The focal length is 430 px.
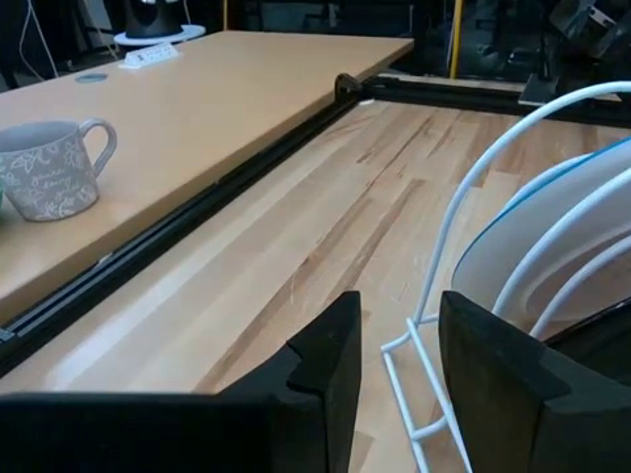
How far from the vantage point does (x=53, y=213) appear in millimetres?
523

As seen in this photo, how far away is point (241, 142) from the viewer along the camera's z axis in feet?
2.25

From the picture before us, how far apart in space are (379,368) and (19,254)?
16.06 inches

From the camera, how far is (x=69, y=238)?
495 millimetres

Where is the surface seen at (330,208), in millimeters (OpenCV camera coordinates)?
(19, -33, 496)

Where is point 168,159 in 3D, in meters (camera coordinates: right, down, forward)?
(-0.216, -0.114, 0.653)

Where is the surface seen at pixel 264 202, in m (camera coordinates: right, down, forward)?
(-0.059, -0.040, 0.516)

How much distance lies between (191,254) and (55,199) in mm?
196

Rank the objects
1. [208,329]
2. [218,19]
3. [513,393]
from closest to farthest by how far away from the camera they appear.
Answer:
[513,393], [208,329], [218,19]

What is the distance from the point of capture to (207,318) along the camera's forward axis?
0.37 metres

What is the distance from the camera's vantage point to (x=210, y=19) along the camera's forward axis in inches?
88.54

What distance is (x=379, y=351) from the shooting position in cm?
32.2

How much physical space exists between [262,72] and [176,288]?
0.77 metres

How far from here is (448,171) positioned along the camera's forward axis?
0.55m

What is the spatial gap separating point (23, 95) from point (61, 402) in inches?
47.45

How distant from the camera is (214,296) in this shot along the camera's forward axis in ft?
1.28

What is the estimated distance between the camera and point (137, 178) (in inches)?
24.01

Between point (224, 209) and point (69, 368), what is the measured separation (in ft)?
0.76

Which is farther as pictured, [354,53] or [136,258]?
[354,53]

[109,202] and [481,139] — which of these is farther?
[481,139]

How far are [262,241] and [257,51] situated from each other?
37.40 inches

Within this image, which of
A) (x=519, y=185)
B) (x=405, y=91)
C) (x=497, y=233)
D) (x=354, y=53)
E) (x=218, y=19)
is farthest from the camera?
(x=218, y=19)
